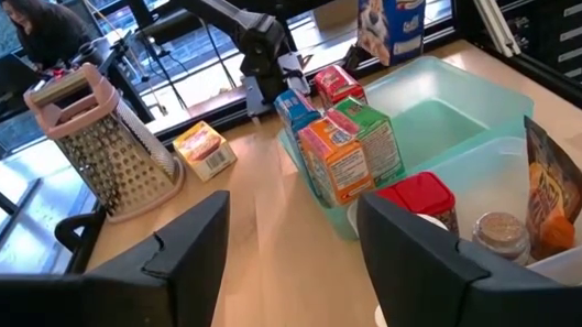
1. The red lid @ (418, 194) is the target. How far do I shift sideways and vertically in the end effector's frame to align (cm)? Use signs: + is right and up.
+13.2, -9.5
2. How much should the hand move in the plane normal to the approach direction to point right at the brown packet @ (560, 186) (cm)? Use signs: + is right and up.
+20.7, -6.0
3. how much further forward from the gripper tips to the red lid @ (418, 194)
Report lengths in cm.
18.8
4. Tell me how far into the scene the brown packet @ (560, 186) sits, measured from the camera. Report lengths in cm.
25.5
